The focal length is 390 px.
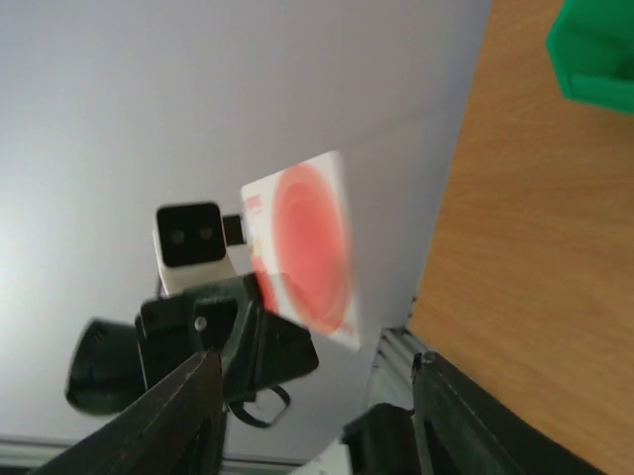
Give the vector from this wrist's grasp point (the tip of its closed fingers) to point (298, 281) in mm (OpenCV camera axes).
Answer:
(-6, -18, 34)

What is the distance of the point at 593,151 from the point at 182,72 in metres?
0.549

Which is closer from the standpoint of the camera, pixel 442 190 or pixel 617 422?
pixel 617 422

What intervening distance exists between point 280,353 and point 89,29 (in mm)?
590

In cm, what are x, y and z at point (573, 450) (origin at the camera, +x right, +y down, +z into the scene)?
(22.5, 18.8, 33.5)

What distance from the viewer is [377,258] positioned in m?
0.706

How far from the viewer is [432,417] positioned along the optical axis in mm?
85

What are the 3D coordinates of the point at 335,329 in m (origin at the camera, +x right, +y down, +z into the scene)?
(0.006, 0.027, 0.110)

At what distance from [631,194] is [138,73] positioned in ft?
2.064

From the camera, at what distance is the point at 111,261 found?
0.620m

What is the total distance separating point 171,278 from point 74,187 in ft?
1.471

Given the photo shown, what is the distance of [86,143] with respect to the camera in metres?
0.583

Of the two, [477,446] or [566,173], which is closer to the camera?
[477,446]

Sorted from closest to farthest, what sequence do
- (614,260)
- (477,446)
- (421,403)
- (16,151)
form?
(477,446) → (421,403) → (614,260) → (16,151)

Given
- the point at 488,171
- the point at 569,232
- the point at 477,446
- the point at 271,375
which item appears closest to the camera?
the point at 477,446

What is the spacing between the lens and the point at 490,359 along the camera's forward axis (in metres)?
0.452

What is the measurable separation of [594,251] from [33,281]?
0.740 meters

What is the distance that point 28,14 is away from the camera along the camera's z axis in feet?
1.778

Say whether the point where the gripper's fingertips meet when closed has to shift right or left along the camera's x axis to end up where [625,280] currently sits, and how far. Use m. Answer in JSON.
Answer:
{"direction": "right", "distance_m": 0.258}

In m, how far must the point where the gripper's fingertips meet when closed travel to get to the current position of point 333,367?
0.668

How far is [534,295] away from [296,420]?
0.504 metres

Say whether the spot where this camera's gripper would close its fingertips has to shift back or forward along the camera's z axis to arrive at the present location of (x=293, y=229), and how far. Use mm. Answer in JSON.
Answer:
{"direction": "forward", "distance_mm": 30}

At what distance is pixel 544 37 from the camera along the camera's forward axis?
475mm

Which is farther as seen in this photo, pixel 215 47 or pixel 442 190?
pixel 442 190

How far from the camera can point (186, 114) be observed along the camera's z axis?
0.606 m

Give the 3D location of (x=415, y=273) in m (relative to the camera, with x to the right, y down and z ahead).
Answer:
(0.188, 0.072, 0.724)

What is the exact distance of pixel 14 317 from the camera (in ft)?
1.985
